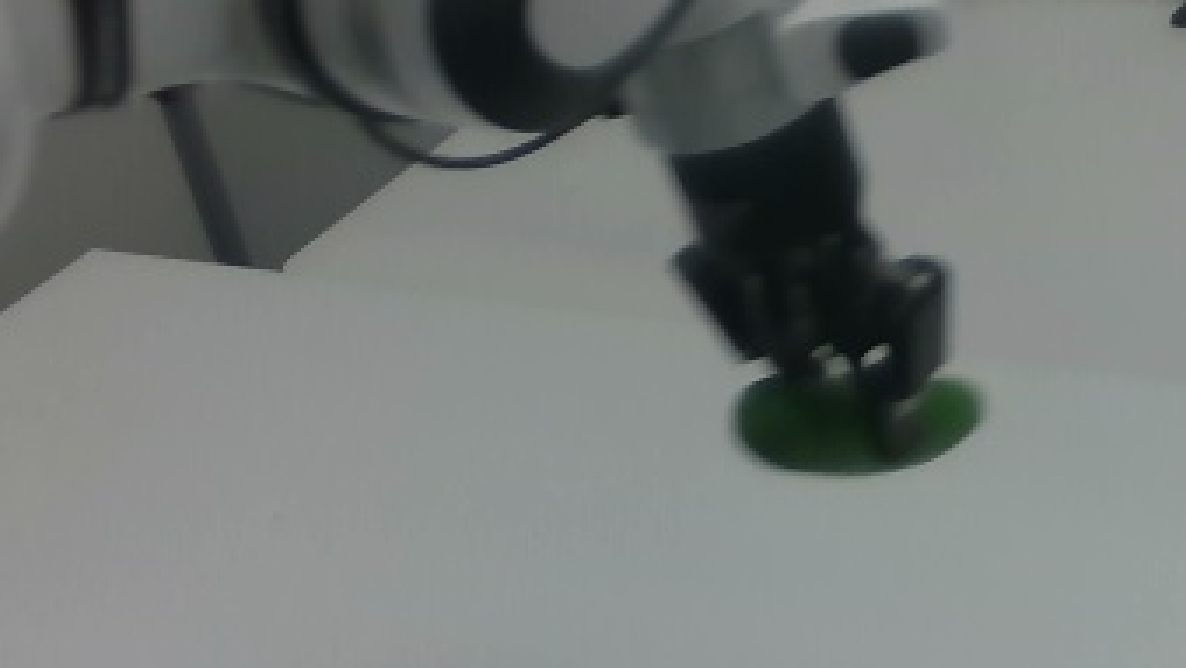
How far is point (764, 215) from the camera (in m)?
0.828
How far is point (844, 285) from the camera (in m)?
0.859
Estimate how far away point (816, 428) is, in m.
0.945
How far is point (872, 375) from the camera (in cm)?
88.7
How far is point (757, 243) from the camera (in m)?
0.837
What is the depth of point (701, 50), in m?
0.778
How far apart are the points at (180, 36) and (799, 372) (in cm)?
31.1
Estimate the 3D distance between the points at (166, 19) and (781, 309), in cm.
28.5
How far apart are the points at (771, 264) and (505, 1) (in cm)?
22.3
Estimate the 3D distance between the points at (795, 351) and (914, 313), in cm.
10.1
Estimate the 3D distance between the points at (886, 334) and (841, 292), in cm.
4.1
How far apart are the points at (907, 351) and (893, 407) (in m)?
0.048
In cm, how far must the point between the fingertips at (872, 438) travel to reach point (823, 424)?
2.3
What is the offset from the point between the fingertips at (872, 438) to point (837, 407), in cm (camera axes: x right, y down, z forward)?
-1.5, -1.4, 1.1
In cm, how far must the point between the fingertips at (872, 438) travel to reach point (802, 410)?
3.3
